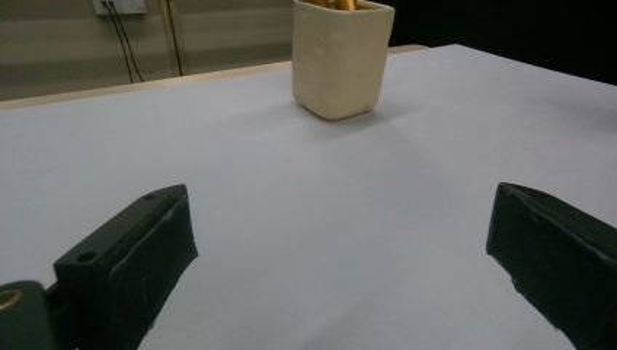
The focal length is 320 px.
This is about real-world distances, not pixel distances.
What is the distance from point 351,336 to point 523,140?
0.971 ft

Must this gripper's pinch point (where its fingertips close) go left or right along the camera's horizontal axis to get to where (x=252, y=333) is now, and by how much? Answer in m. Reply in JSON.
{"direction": "left", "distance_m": 0.037}

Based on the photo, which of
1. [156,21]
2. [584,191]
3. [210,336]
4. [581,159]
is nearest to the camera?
[210,336]

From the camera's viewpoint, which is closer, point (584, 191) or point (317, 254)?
point (317, 254)

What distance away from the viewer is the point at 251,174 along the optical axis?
25.9 centimetres

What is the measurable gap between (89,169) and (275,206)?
157 millimetres

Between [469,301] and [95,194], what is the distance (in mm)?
259

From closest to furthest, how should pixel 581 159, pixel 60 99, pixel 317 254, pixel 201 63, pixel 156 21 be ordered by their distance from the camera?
pixel 317 254
pixel 581 159
pixel 60 99
pixel 156 21
pixel 201 63

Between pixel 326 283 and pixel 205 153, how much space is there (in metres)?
0.164

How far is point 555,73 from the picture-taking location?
1.750 feet

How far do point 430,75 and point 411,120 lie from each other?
0.178 meters

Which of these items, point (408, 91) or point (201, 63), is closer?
point (408, 91)

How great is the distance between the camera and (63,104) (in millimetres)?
343

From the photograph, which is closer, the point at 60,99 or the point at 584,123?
the point at 584,123

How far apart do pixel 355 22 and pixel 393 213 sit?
174 mm

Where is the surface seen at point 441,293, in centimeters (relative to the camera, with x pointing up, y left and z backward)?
(-6.7, -7.5, -17.8)

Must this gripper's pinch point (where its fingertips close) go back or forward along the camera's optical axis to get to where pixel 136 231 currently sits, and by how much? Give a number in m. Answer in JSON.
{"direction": "back", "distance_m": 0.045}

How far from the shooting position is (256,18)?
1.505 meters

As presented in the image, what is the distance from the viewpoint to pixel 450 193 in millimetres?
253

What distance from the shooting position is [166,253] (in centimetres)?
7.9

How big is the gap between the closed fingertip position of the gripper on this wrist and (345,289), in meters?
0.086

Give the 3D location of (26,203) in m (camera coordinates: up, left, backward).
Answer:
(-0.020, 0.198, -0.220)

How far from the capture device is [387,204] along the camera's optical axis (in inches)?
9.37

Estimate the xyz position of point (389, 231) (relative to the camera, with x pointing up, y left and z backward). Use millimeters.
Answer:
(-38, -55, -216)

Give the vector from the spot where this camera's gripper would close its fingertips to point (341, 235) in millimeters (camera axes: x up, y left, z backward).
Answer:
(-32, -12, -97)

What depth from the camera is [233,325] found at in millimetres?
157

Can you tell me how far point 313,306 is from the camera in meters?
0.168
